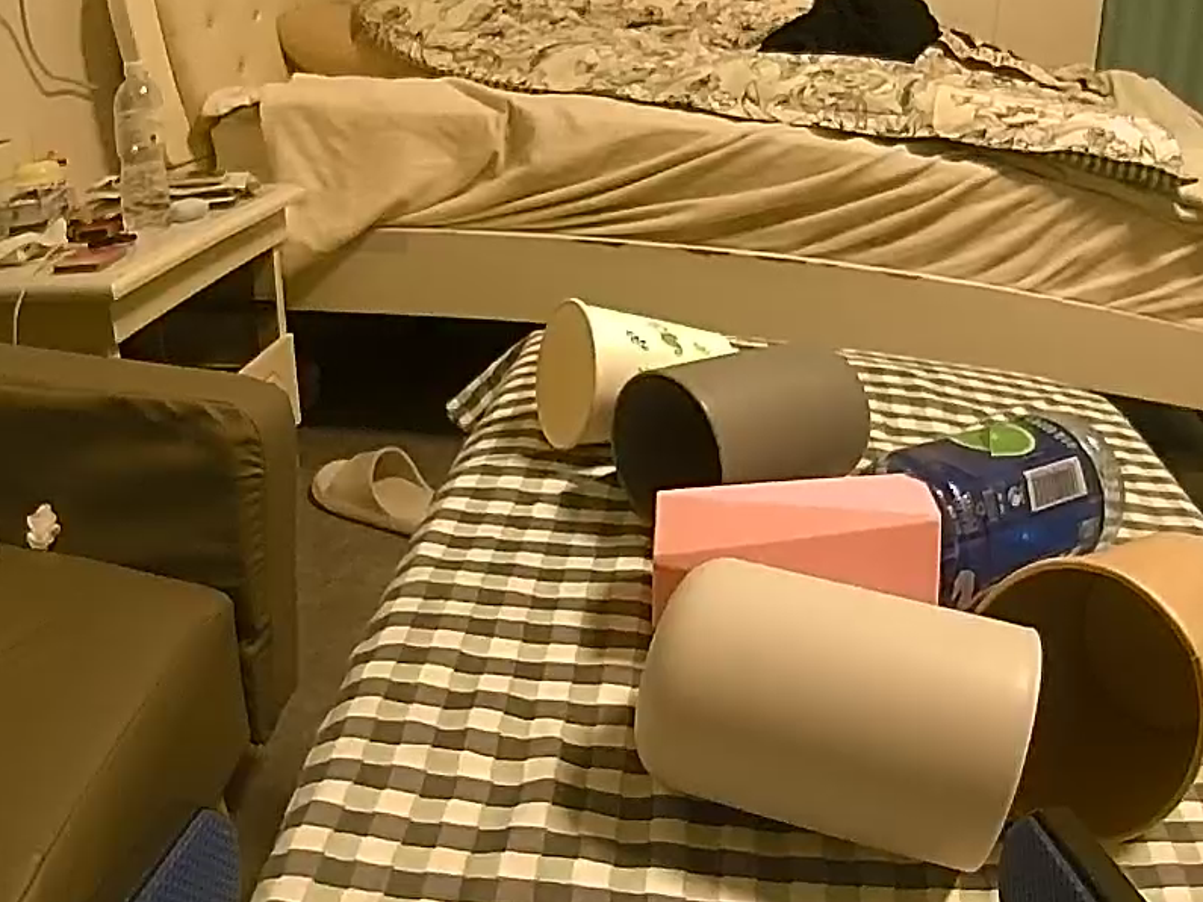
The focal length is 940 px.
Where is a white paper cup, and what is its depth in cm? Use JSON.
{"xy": [864, 716], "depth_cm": 22.3}
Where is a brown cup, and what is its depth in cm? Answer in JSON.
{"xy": [1150, 648], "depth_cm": 27.8}
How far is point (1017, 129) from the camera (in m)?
1.15
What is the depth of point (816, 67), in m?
1.27
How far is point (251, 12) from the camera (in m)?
1.35
